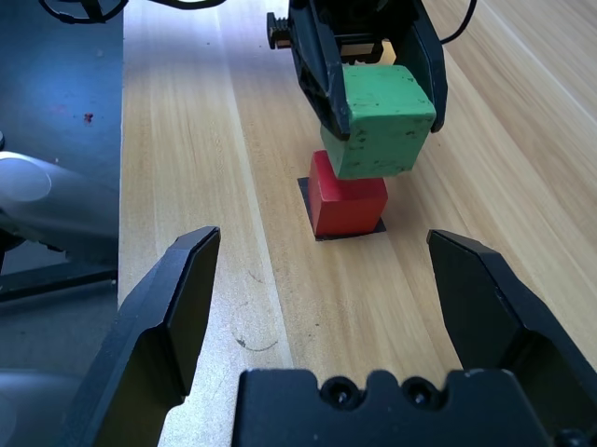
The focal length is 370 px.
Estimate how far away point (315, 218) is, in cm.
22.7
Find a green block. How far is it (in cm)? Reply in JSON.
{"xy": [393, 114], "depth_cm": 15.8}
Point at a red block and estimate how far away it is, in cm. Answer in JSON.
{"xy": [347, 207], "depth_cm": 21.0}
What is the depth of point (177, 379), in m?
0.086
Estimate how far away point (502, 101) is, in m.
0.319
